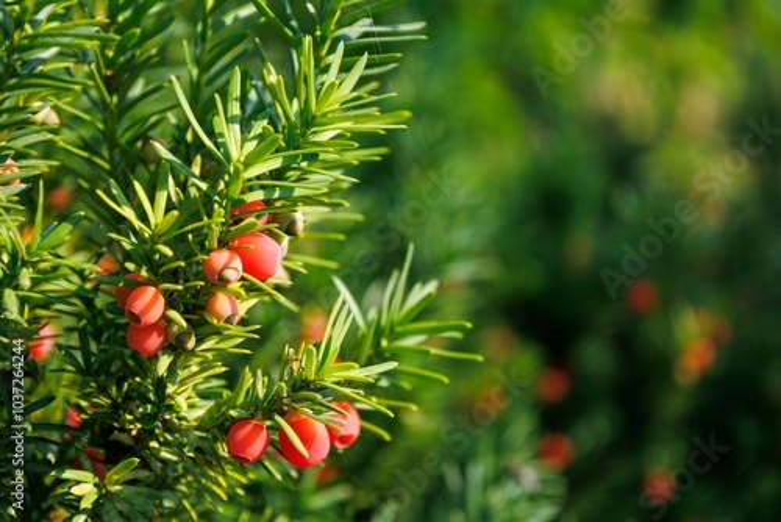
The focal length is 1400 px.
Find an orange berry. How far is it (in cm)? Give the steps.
Pixel: (258, 255)
Endpoints: (236, 238), (278, 271)
Span in the image = sqrt((278 - 236)^2 + (271 - 238)^2) = 53 px
Physical span ≈ 1.1 cm
Depth = focal length * physical span / span in the image = 1400 * 1.1 / 53 = 29.1 cm
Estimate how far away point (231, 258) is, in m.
0.269
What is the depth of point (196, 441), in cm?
28.0
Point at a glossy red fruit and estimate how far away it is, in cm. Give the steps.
Pixel: (306, 438)
Endpoints: (291, 411), (313, 464)
Span in the image = sqrt((313 - 291)^2 + (464 - 411)^2) = 57 px
Physical span ≈ 1.1 cm
Depth = focal length * physical span / span in the image = 1400 * 1.1 / 57 = 27.0 cm
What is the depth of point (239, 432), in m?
0.274
